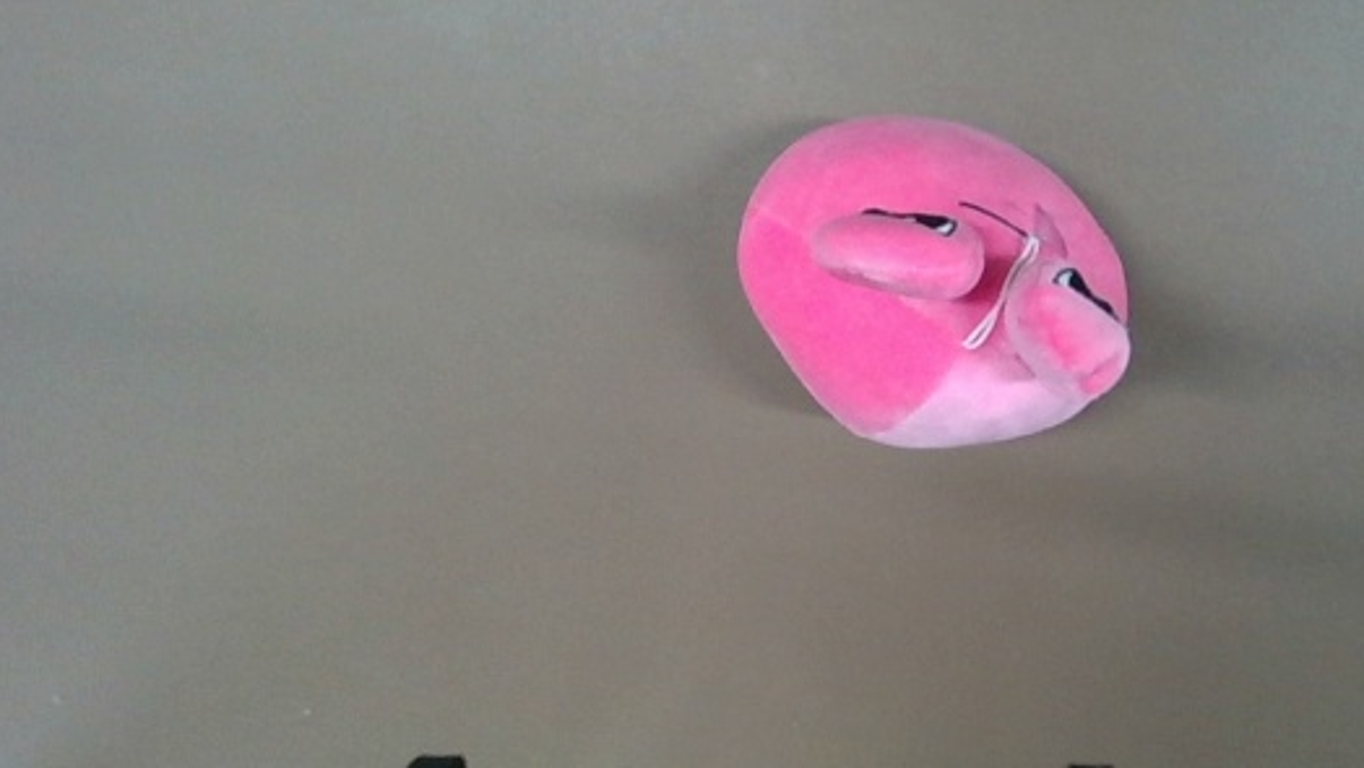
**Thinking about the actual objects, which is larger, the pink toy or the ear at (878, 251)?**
pink toy

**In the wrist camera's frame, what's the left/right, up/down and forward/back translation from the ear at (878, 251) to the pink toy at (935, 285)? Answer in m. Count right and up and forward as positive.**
[0.020, -0.012, -0.002]

